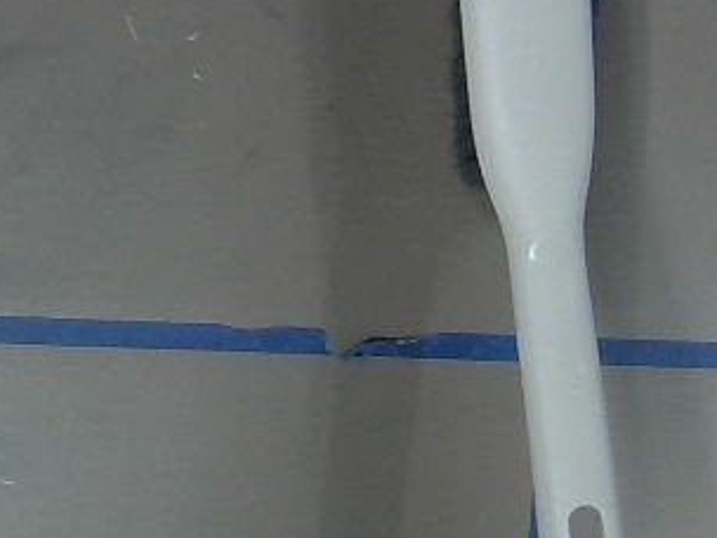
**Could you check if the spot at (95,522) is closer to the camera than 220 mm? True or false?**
false

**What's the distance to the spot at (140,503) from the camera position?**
around 392 mm

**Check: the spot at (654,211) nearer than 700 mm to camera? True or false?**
true

